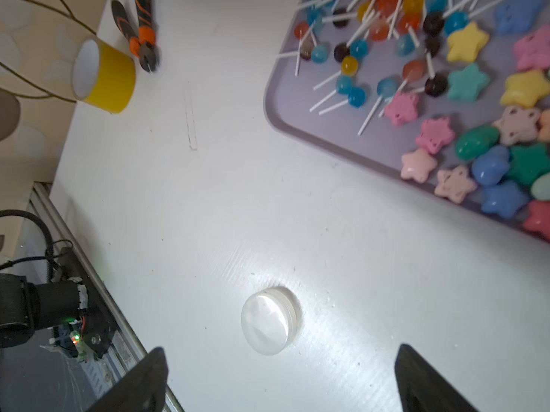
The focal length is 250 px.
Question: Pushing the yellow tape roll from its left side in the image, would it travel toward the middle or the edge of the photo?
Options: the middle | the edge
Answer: the middle

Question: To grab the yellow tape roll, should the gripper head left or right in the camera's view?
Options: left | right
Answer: left

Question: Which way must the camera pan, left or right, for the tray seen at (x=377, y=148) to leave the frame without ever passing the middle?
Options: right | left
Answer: left

